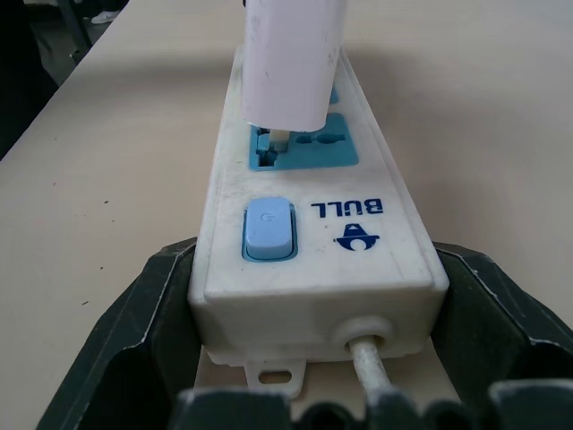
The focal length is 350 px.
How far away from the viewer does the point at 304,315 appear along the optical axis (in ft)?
0.246

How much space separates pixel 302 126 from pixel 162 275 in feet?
0.158

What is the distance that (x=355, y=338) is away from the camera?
0.079 metres

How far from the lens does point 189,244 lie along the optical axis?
0.092 m

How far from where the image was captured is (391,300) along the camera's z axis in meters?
0.073

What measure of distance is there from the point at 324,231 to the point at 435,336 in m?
0.035

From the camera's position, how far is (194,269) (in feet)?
0.257

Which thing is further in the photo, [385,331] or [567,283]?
[567,283]

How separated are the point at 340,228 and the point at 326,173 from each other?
0.071 feet

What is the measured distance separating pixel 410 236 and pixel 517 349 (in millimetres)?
30

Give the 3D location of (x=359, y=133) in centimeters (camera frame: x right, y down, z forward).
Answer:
(2.6, -2.7, 11.6)

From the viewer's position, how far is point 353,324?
3.00 inches

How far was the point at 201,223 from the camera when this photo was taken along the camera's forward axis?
9.2 centimetres

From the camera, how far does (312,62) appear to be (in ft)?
0.254

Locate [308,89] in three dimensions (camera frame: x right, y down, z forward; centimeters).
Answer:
(0.6, -2.9, 8.2)

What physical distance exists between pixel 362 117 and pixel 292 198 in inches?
1.98

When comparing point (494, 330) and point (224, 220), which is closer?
point (494, 330)

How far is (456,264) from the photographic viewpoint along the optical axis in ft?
0.243

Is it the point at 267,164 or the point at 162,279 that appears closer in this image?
the point at 162,279

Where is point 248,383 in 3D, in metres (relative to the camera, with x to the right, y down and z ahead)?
(-0.009, 0.044, 0.091)
